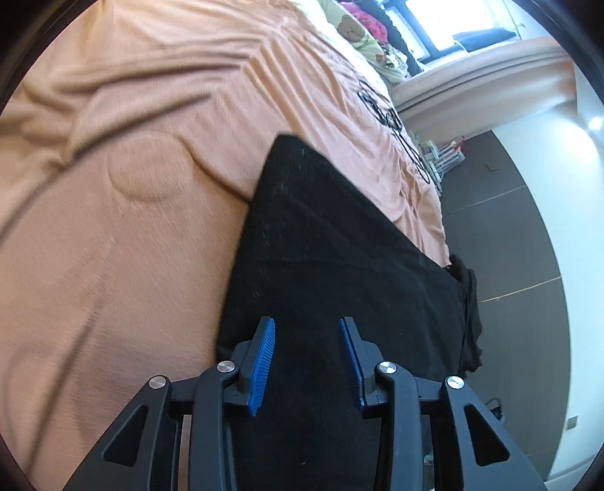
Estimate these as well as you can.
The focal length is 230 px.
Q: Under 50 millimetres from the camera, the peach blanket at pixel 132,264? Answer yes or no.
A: No.
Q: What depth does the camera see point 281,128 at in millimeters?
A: 200 millimetres.
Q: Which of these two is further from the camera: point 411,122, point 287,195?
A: Point 411,122.
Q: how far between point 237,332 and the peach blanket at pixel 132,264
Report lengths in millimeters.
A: 61 millimetres.
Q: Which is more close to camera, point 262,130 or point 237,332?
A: Point 237,332.
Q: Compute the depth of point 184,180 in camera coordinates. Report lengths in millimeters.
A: 113 millimetres.
